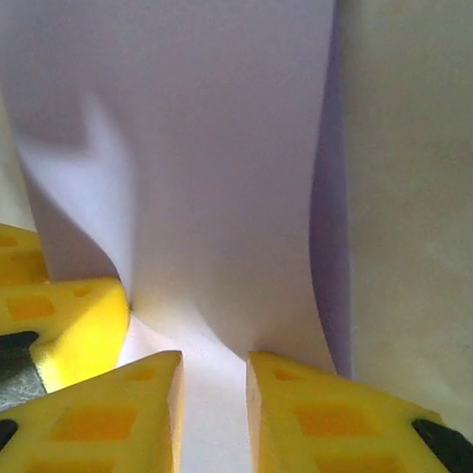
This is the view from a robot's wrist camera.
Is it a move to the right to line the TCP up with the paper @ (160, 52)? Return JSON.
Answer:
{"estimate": false}
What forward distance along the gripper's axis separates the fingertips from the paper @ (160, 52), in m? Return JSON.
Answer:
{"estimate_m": 0.030}
